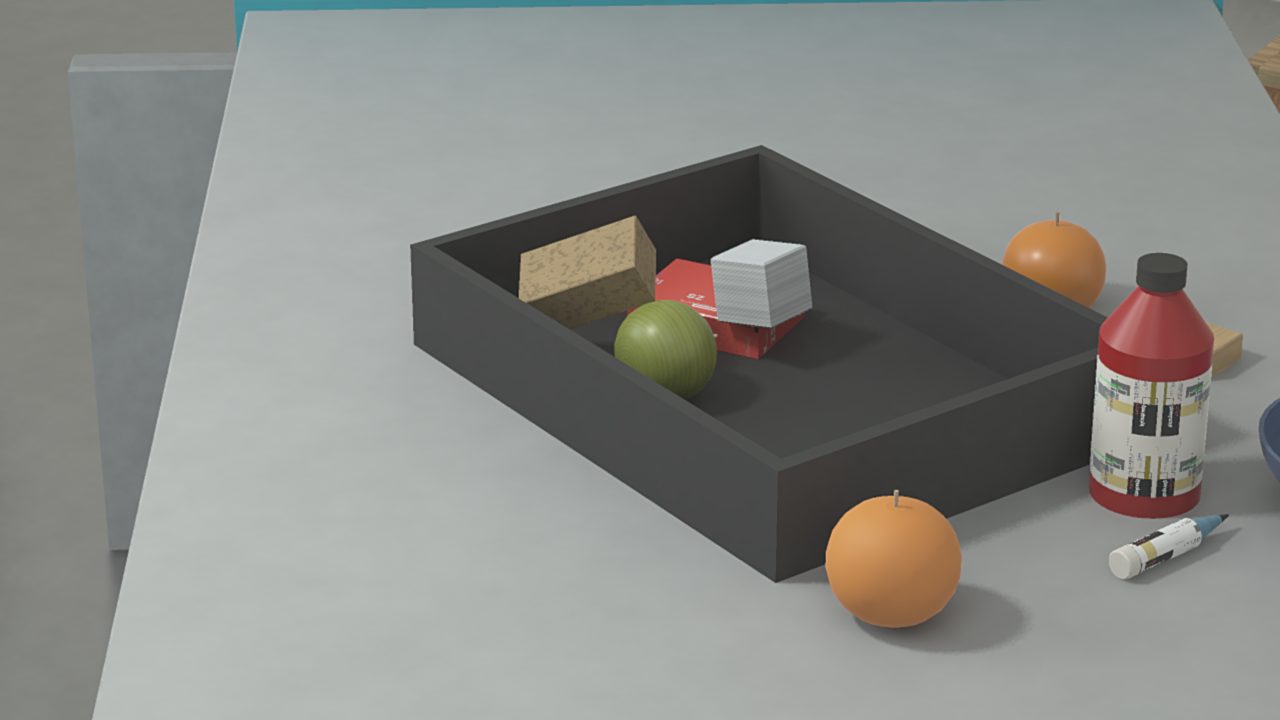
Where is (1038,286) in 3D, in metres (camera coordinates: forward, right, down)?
(2.063, 0.260, -0.048)

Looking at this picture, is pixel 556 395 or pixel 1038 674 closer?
pixel 1038 674

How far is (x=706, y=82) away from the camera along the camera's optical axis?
2.60 metres

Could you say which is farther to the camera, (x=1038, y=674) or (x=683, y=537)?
(x=683, y=537)

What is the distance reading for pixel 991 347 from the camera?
2.11 meters

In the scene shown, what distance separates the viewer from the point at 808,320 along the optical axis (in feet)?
7.17

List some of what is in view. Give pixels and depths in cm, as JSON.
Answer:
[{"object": "box", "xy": [591, 274], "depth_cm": 205.1}, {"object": "block", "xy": [761, 283], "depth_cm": 208.4}]

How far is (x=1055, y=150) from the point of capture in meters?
2.47

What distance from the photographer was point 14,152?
185.60 inches

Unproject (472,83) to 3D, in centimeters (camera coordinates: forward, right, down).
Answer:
(260.0, -13.8, -22.8)

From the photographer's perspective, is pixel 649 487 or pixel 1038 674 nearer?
pixel 1038 674

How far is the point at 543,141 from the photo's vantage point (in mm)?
2486

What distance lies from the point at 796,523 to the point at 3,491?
6.848 ft

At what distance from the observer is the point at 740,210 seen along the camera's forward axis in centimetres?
227.8

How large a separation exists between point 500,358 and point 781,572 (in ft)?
0.96

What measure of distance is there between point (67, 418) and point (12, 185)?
0.77m

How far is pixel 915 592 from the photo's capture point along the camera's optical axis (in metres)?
1.78

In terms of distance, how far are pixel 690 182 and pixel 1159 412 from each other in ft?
1.52
